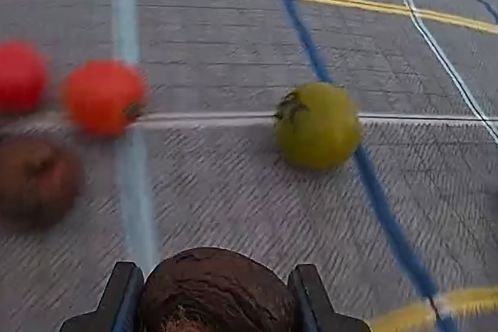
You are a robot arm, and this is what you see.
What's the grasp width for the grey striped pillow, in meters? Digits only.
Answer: no grey striped pillow in view
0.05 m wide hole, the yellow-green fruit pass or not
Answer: yes
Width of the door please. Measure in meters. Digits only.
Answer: not in the image
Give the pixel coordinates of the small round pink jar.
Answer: no small round pink jar in this image
